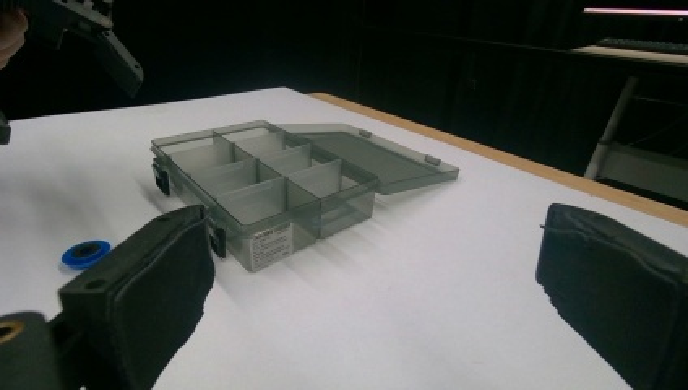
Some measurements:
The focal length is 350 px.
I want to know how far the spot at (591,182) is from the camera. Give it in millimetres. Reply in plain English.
In camera coordinates, the spot at (591,182) has a depth of 446 millimetres.

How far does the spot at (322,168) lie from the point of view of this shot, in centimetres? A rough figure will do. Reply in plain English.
The spot at (322,168) sits 32 centimetres from the camera.

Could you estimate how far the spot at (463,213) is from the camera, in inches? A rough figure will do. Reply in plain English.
In this image, the depth of the spot at (463,213) is roughly 14 inches.

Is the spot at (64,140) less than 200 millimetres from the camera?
no

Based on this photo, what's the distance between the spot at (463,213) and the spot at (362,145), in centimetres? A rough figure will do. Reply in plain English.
The spot at (362,145) lies at a distance from the spot at (463,213) of about 18 centimetres.

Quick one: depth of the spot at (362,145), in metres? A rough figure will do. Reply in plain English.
Relative to the camera, the spot at (362,145) sits at a depth of 0.47 metres.

